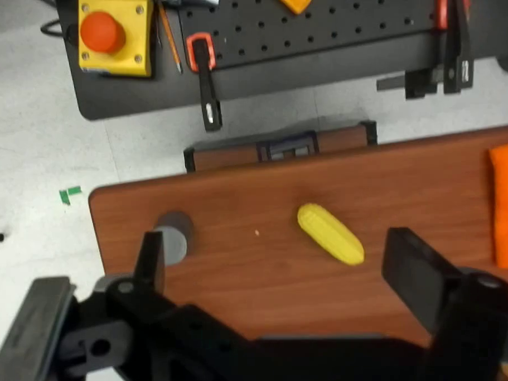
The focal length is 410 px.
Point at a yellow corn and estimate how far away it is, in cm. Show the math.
Pixel: (330, 233)
Endpoints: (299, 207), (363, 262)
Size in pixels = √((363 − 299)² + (262 − 207)²) = 84 px
Actual size ≈ 8.9 cm
Distance = focal length × actual size / size in pixels = 410 × 8.9 / 84 = 43.4 cm
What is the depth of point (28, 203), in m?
1.301
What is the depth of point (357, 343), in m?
0.097
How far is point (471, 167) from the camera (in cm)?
43.0
